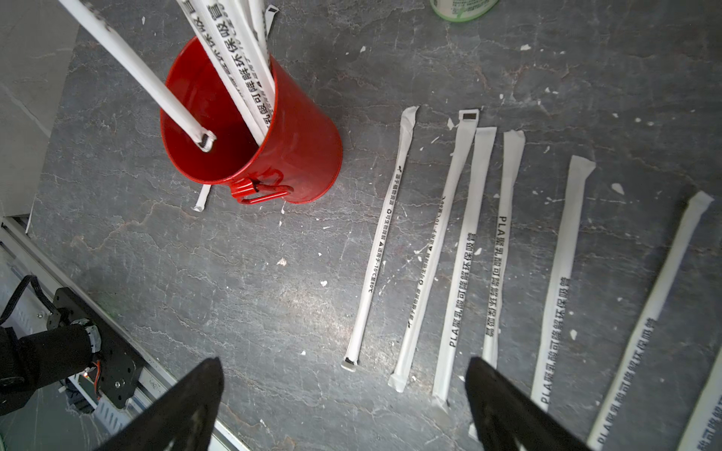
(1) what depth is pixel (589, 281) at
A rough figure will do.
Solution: 188 mm
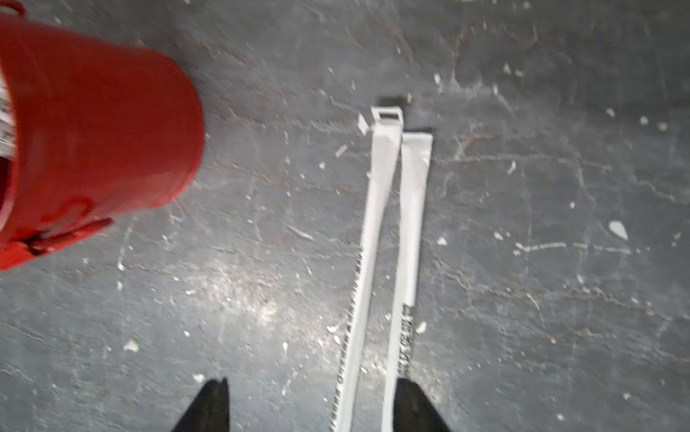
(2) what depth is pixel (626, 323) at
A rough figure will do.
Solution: 203 mm
